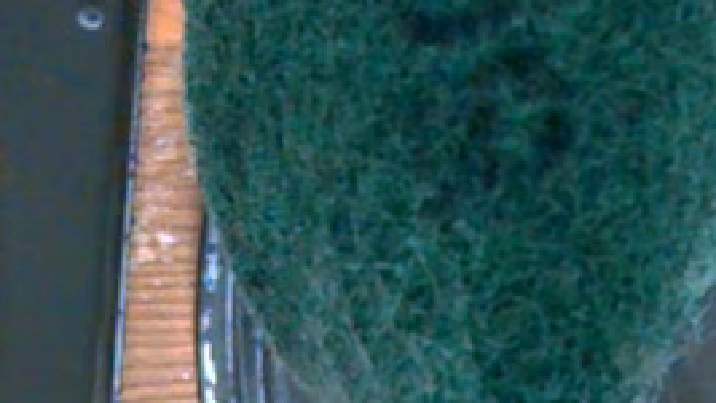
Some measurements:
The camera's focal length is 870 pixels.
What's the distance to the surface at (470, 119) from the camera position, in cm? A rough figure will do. Estimated at 7 cm.
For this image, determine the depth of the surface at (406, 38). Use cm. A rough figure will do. About 7 cm from the camera.
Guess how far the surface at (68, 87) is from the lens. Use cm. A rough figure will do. Approximately 20 cm.
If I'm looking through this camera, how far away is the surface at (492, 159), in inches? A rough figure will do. 3 in.
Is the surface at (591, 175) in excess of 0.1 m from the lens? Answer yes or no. no
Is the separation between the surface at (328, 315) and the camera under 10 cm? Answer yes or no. yes
